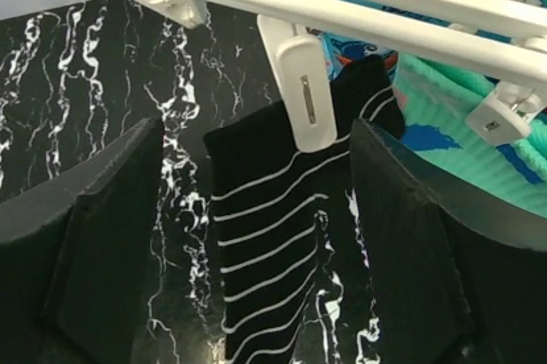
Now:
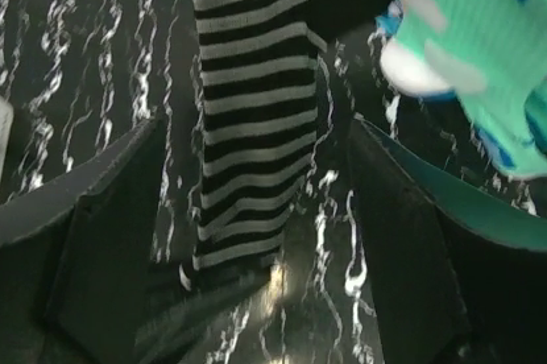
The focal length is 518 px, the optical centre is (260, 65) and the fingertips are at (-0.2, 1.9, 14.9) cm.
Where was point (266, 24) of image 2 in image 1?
[281, 206]
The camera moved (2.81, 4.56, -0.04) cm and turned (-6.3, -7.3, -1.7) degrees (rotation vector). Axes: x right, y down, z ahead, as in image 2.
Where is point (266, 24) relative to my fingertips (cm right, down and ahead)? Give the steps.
In image 1: (281, 206)
Lens distortion: small
Without the rotation = (281, 206) rotated by (6.3, 7.3, 1.7) degrees = (343, 149)
Shift in y = 149 - 24 = 125 px
Pixels from centre = 149 - 65 = 84 px
Depth = (focal length * move down - pixels from centre * move ahead) / shift = (518 * 4.56 - 84 * (-0.04)) / 125 = (2362.08 - (-3.36)) / 125 = 2365.44 / 125 = 18.9 cm
Right of the camera = (x - centre x) * depth / focal length = (266 - 260) * 18.9 / 518 = 0.2 cm
Down from the camera = (y - centre y) * depth / focal length = (24 - 65) * 18.9 / 518 = -1.5 cm
From the fingertips = (right, down, depth) - fingertips = (0.2, -1.5, 18.9) - (-0.2, 1.9, 14.9) = (0.4, -3.4, 4.0) cm
Between the fingers? no
